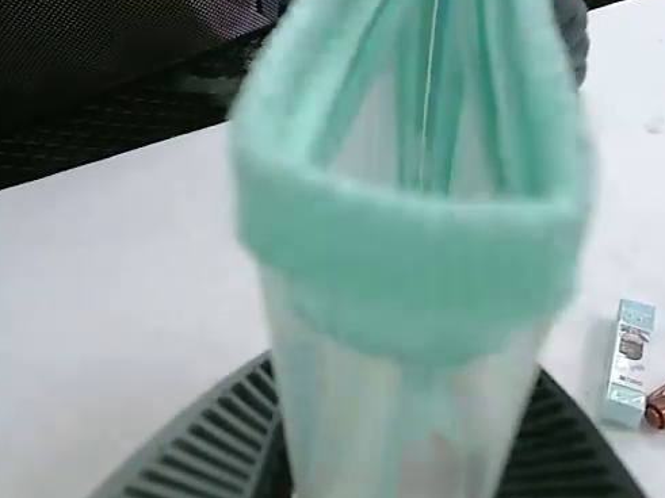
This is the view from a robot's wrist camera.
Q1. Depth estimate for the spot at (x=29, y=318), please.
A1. Approx. 33.4 centimeters.

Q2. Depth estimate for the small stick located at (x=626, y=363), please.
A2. Approx. 26.5 centimeters.

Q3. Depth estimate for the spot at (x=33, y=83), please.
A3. Approx. 63.3 centimeters.

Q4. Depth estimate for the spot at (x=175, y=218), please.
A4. Approx. 37.4 centimeters.

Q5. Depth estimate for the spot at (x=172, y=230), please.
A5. Approx. 36.6 centimeters.

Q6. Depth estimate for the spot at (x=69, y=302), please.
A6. Approx. 33.7 centimeters.

